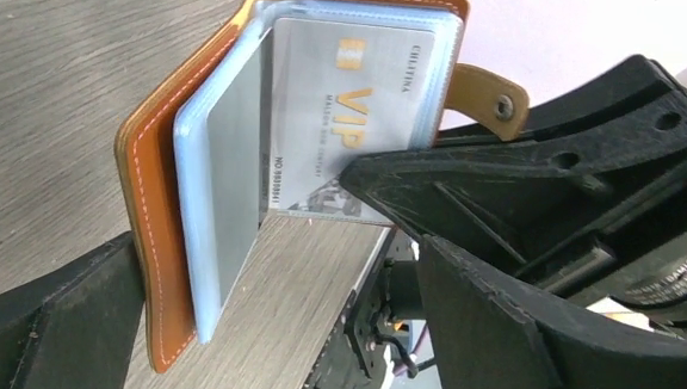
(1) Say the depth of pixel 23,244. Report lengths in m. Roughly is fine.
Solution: about 0.21 metres
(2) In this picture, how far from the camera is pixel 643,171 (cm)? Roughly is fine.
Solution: about 18 centimetres
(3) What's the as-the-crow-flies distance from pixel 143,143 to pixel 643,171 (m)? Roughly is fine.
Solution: about 0.16 metres
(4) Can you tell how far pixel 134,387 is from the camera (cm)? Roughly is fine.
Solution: about 26 centimetres
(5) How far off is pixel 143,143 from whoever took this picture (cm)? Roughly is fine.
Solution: about 11 centimetres
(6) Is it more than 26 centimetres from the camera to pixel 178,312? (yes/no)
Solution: no
